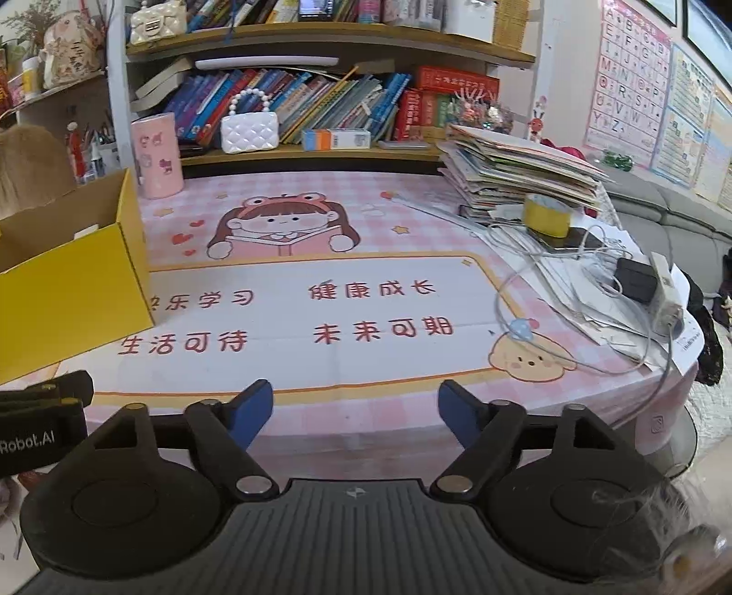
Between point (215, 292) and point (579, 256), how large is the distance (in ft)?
1.682

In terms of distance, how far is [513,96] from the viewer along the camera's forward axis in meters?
0.691

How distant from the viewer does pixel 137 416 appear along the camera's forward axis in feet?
0.243

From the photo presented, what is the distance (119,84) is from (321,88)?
1.515ft

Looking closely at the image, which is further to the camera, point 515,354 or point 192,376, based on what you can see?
point 515,354

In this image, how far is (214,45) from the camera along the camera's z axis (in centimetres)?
54.8

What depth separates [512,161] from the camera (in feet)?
1.621

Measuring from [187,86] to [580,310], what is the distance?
86.5 centimetres

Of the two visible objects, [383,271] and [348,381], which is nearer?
[348,381]

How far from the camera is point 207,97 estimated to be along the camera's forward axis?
24.54 inches

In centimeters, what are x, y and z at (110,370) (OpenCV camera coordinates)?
(-22.9, 6.2, 25.9)

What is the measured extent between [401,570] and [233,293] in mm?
350

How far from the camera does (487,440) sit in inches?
2.79

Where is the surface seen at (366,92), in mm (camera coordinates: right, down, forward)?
(31, -480, 670)

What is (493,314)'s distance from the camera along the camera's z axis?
350 millimetres

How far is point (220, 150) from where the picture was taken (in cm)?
68.2

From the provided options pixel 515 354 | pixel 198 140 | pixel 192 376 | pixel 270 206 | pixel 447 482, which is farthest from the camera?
pixel 198 140
